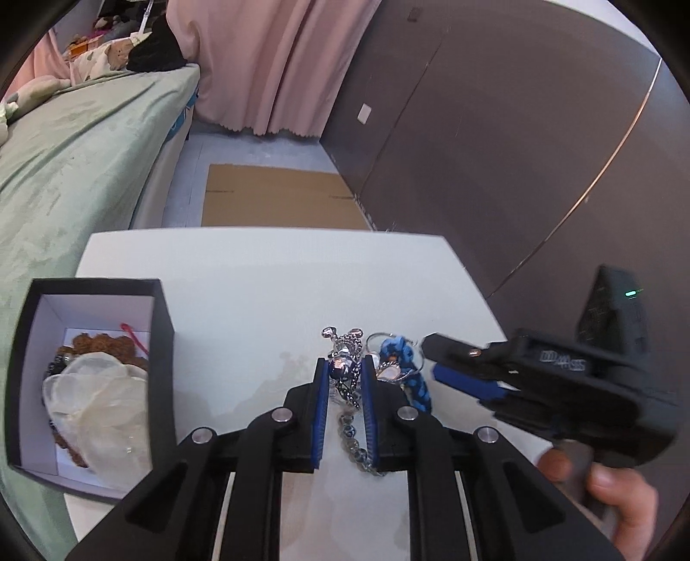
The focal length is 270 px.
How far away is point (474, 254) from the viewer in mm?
682

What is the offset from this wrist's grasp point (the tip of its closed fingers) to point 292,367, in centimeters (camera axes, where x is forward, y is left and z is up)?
(5.0, 3.7, -1.5)

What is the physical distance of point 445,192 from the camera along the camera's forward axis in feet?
2.448

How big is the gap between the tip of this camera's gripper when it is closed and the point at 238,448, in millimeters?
74

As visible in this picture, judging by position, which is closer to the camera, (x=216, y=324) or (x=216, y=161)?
(x=216, y=324)

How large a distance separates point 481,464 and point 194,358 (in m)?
0.172

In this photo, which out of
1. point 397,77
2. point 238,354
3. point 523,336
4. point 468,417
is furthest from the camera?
point 397,77

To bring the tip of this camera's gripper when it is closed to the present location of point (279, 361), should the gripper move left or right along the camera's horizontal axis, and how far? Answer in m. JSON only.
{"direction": "left", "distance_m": 0.046}

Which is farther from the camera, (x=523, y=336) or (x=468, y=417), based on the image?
(x=468, y=417)

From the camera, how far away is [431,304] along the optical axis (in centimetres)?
27.2

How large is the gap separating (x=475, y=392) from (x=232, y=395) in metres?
0.166

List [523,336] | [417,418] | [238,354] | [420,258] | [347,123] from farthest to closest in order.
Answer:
[347,123], [420,258], [238,354], [523,336], [417,418]

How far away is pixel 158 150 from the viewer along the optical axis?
45.7 cm

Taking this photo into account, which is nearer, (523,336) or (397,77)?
(523,336)

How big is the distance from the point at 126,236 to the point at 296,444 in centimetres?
24.3

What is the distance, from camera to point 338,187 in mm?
1236

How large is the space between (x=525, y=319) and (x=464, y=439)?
0.635m

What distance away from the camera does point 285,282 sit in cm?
22.3

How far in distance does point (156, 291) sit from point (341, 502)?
0.165 metres

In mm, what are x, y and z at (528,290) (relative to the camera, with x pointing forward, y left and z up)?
(539, -448, 13)

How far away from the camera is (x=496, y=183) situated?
0.581 m

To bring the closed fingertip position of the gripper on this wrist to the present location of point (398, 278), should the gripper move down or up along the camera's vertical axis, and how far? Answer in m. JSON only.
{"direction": "up", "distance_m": 0.053}

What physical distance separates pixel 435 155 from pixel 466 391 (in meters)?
0.816

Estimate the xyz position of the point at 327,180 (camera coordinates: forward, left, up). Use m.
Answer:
(1.244, 0.090, 0.580)

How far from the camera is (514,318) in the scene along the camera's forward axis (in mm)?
577

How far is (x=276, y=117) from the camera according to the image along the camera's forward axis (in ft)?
3.967

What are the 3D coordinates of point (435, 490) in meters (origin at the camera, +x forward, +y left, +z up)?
(0.046, -0.021, -0.044)
